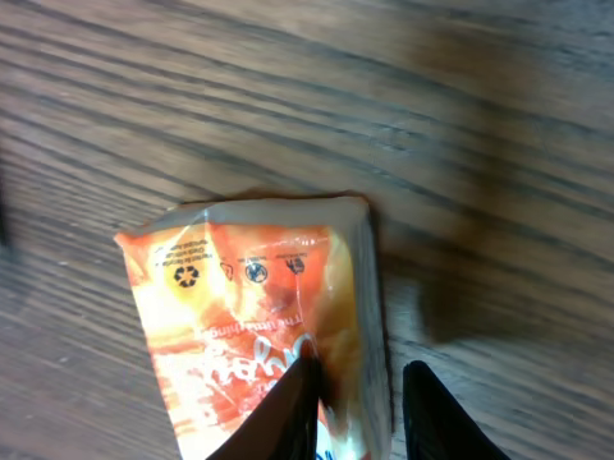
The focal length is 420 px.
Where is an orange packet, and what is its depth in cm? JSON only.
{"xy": [253, 270], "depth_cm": 8.9}
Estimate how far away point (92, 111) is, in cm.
10.5
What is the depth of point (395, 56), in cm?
8.6
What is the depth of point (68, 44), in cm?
10.1
